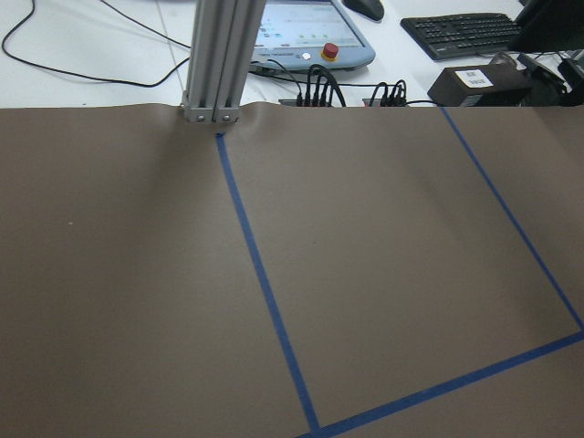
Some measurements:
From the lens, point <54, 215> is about 0.41 m away.
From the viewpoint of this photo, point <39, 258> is 0.38 m away.
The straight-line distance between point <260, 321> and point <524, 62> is 1.02 m.
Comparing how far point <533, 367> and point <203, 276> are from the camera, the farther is point <533, 367>.
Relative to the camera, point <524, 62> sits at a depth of 1.06 m.
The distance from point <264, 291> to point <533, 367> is 0.33 m.
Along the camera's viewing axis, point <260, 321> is 0.41 m out.
